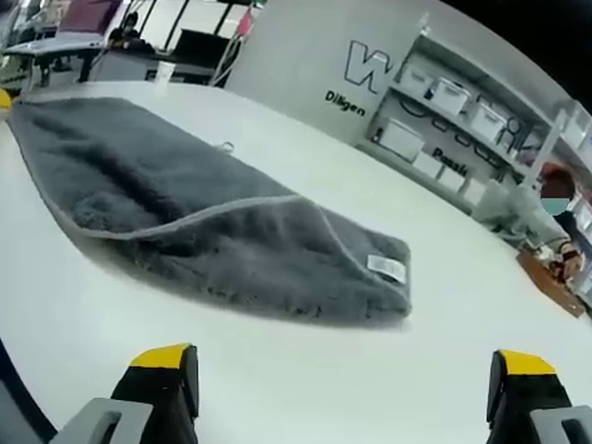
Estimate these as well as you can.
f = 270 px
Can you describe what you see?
A folded grey cloth with a white tag lies on a white table between my yellow-tipped gripper fingers, with shelves of white boxes, lettering on the wall and a person's hand near a brown object in the background.
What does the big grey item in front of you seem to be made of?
It seems to be made of soft, fluffy fabric, like a towel.
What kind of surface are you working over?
A smooth white tabletop
In terms of distance from the camera, does the spot at pixel (326, 35) exceed the small white label at (388, 267)? (Y/N)
Y
